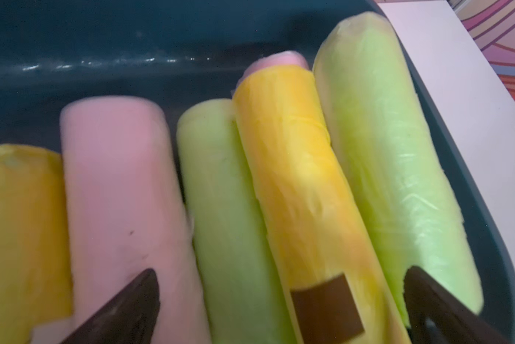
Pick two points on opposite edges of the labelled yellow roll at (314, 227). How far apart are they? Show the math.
Real size ≈ 4.0 cm
Edges: (269, 244), (358, 211)
Size in pixels = √((358 - 269)² + (244 - 211)²) = 95 px
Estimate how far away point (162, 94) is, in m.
0.177
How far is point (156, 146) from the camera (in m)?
0.121
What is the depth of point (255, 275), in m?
0.111
